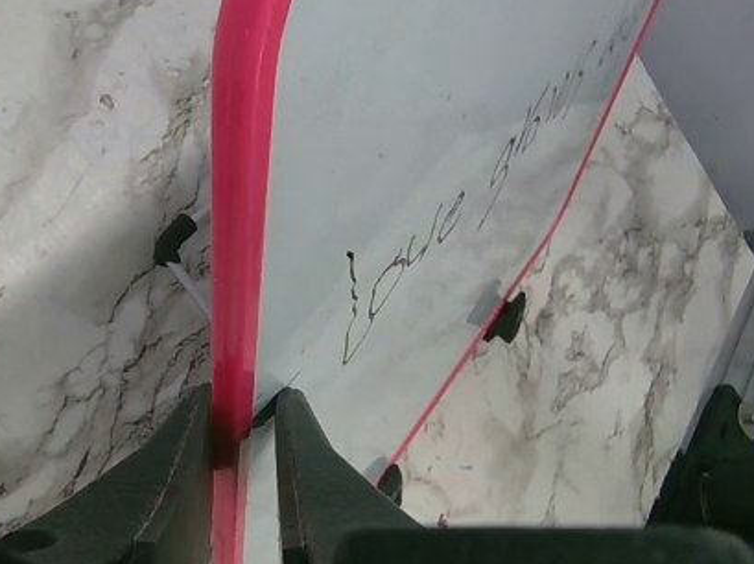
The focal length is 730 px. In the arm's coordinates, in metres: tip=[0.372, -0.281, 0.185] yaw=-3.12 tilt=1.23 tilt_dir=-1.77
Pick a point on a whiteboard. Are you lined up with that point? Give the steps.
Whiteboard: pixel (430, 24)
Spot straight below the gripper: (41, 467)
Offset right in the picture ≈ 0.002 m
Offset up in the picture ≈ 0.055 m
Picture right, in the arm's axes = (cos(yaw), sin(yaw)) = (cos(-3.12), sin(-3.12)) = (-1.000, -0.022)
Picture up, in the arm's axes = (-sin(yaw), cos(yaw)) = (0.022, -1.000)
Move = offset right · picture right + offset up · picture up = 0.002 · (-1.000, -0.022) + 0.055 · (0.022, -1.000) = (-0.001, -0.055) m
Goal = tip + move = (0.372, -0.281) + (-0.001, -0.055) = (0.371, -0.336) m
Length of the move = √((-0.001)² + (-0.055)²) = 0.055 m
Lined up (within 0.02 m)? 0.055 ≥ 0.02, so no
